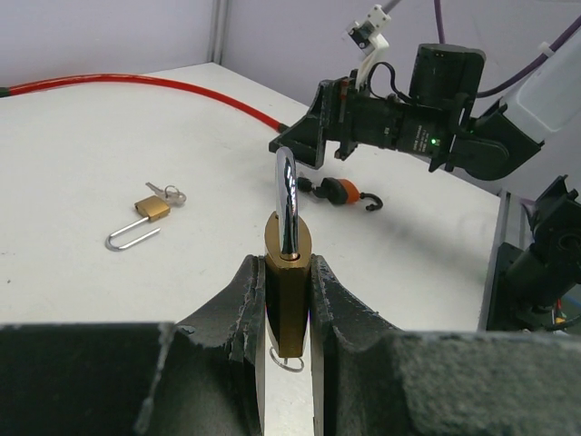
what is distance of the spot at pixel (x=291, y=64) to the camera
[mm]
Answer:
Around 794 mm.
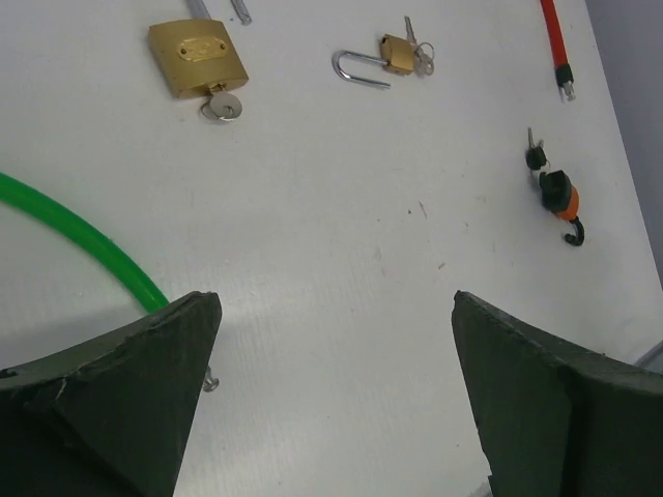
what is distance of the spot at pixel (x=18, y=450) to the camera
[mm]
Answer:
Around 60 mm.
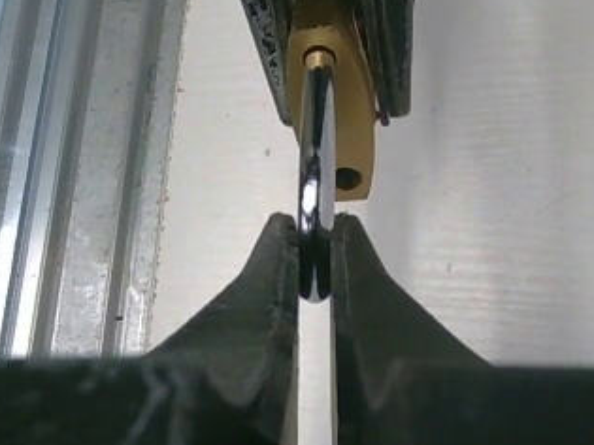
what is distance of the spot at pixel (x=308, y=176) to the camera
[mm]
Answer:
Around 133 mm.
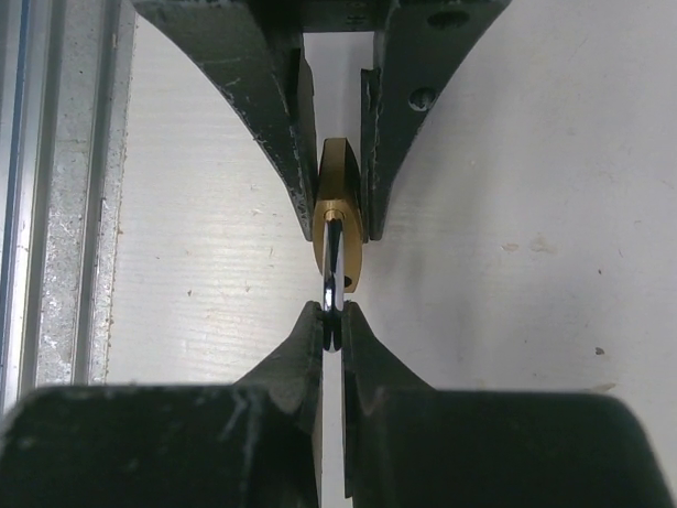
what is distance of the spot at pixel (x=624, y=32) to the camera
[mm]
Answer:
Around 187 mm.
